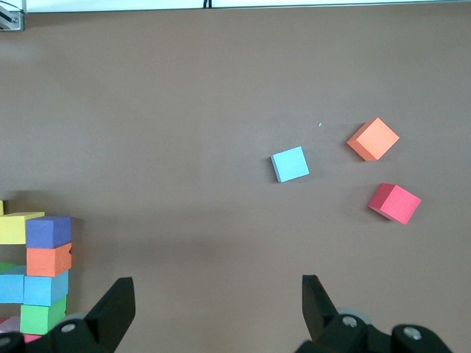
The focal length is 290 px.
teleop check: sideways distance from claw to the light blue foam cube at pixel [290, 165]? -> 12.0 cm right
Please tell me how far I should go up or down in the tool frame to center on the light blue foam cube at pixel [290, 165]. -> 3.8 cm up
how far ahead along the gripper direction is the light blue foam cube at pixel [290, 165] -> about 40.9 cm
